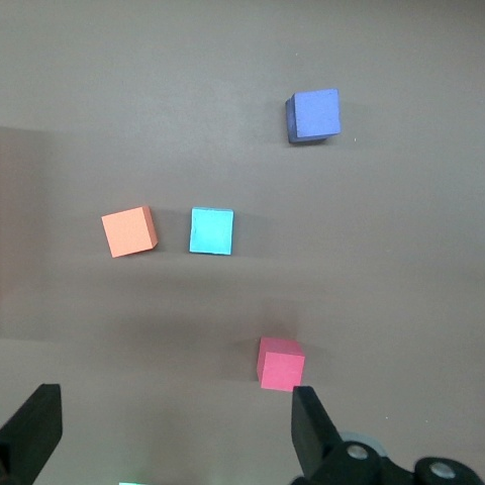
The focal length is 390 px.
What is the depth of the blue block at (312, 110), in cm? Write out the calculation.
Actual size ~ 6.2 cm
Endpoints: (311, 92), (315, 140)
Apparent size = sqrt((315 - 311)**2 + (140 - 92)**2) = 48 px
Depth = focal length * actual size / apparent size = 390 * 6.2 / 48 = 50.4 cm
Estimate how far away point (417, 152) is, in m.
0.586
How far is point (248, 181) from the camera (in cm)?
59.8
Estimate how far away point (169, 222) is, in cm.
61.1
